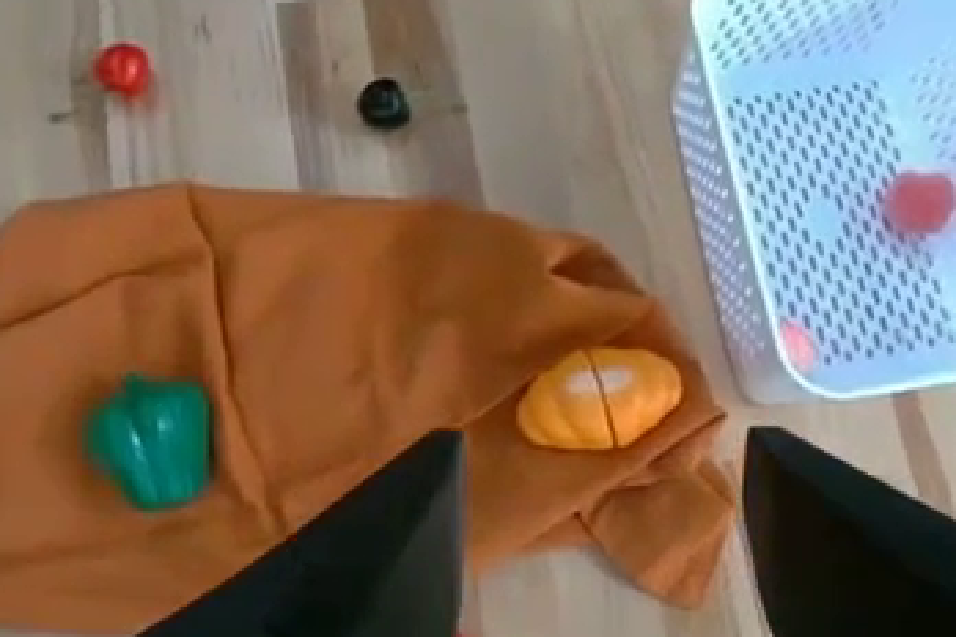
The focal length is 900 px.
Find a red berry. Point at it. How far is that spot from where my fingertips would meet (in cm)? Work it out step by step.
Where the fingertips would meet: at (622, 464), depth ≈ 10.9 cm
Red berry: at (921, 190), depth ≈ 43.1 cm
Ahead = object depth − fingertip depth = 43.1 − 10.9 = 32.2 cm
Right of the fingertips ≈ 17.7 cm
Down from the fingertips ≈ -7.7 cm
Straight-line distance = √(ahead² + right² + down²) = √(32.2² + 17.7² + (-7.7)²) = 37.5 cm
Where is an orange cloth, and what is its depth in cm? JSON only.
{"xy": [366, 319], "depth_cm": 41.6}
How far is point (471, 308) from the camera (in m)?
0.408
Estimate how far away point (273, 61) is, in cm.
44.9
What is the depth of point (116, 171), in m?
0.428
